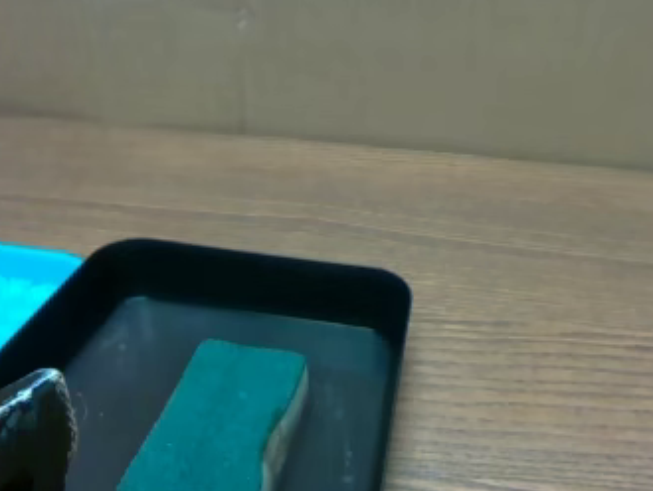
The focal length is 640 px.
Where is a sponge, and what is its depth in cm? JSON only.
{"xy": [198, 480], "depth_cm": 25.3}
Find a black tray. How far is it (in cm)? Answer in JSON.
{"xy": [155, 295], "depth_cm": 39.4}
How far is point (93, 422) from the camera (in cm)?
31.2
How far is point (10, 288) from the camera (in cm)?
40.0
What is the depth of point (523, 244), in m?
0.491
